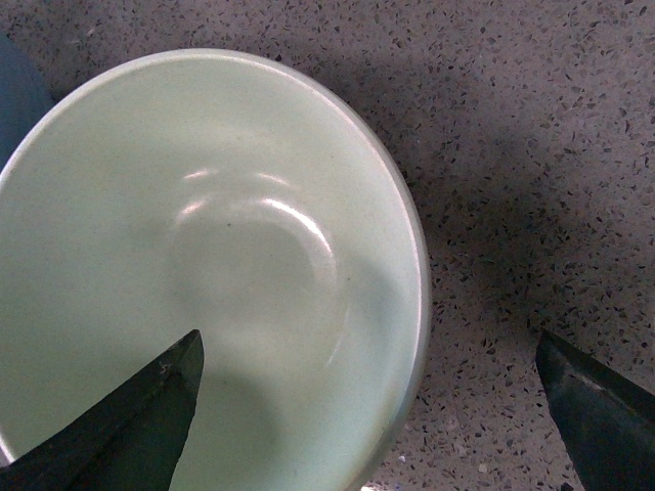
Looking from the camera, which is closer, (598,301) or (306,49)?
(598,301)

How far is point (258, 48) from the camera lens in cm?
17.0

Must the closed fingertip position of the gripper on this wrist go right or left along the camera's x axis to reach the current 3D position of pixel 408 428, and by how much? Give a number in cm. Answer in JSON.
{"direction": "right", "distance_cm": 2.1}

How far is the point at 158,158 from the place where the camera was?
146mm

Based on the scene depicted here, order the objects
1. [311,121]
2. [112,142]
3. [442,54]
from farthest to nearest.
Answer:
[442,54], [112,142], [311,121]

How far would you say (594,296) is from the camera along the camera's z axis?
137 millimetres

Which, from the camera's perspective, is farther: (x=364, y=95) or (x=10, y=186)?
(x=364, y=95)

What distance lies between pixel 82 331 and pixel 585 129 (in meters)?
0.19

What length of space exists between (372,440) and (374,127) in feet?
0.37

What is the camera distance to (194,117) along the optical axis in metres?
0.13

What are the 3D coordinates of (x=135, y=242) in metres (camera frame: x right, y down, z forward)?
(-0.075, -0.003, 0.159)

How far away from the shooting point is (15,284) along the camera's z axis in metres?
0.13

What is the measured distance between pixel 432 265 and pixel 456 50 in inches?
3.22

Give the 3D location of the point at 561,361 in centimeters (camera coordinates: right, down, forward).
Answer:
(5.2, 2.5, 9.1)

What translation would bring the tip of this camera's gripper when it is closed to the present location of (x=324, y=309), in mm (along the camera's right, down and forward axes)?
(-9, 0, 53)

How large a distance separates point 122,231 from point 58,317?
37 mm

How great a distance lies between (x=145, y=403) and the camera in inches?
2.91

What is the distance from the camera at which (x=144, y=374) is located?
0.08 metres

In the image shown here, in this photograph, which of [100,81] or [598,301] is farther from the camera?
[598,301]

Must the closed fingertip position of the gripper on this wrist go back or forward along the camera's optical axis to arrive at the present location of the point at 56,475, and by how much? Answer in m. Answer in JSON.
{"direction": "back", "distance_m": 0.043}

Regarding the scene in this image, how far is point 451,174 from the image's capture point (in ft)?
0.49

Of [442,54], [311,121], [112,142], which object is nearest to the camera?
[311,121]

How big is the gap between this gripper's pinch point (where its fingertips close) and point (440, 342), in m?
0.06

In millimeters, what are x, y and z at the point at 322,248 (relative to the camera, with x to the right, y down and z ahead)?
(-2, -1, 155)

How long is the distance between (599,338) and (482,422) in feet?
0.16

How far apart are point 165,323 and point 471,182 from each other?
0.433 ft

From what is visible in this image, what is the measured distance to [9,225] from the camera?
124mm
